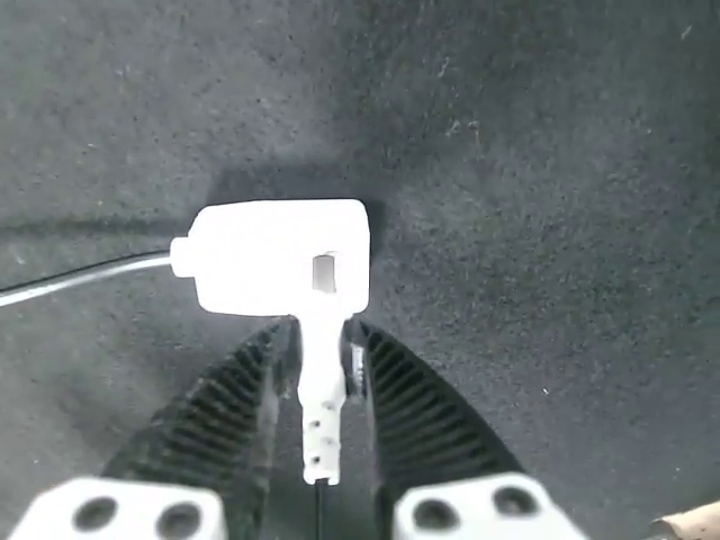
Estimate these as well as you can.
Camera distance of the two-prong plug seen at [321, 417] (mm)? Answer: 124 mm
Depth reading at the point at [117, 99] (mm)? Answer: 138 mm
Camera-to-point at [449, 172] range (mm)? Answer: 146 mm
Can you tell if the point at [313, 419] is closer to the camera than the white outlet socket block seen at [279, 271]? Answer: Yes
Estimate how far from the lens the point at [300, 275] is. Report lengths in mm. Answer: 144 mm
